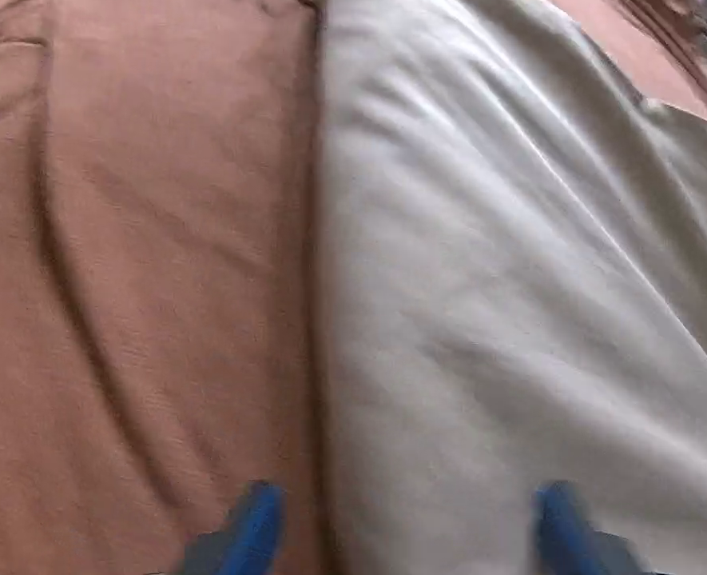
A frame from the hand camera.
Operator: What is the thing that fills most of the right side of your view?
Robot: Pale grey fabric
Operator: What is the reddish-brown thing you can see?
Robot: A piece of cloth
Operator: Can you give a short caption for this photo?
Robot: Gripper over two soft fabrics
Operator: Distance between the spot at pixel (522, 489) and the point near (42, 245) please
Use a full sentence.
Robot: Going straight from the spot at pixel (522, 489) to the point near (42, 245) covers 15.6 cm.
Operator: For this image, determine the depth of the point near (522, 283). Use a full sentence.
Robot: The point near (522, 283) has a depth from the camera of 13.7 cm.
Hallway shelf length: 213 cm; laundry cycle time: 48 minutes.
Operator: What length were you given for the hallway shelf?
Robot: 213 cm
